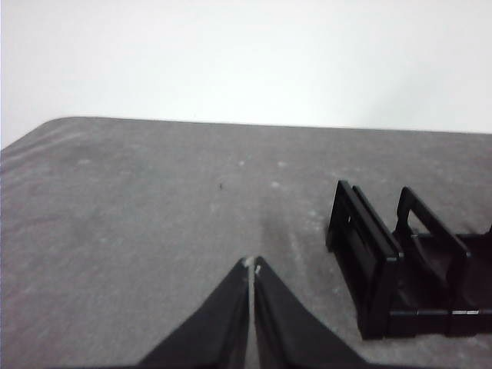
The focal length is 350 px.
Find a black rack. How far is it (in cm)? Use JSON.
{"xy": [416, 284], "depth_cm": 32.5}
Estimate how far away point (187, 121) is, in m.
0.724
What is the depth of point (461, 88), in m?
0.689
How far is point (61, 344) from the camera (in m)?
0.255
